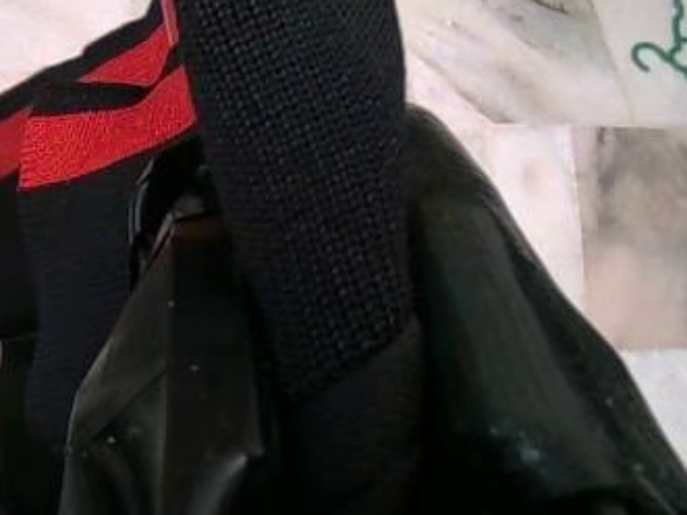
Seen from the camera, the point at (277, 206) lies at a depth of 6.0 centimeters.
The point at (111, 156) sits 11.8 centimeters from the camera.
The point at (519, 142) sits 108.9 centimeters from the camera.
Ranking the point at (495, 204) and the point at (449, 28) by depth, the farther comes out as the point at (449, 28).
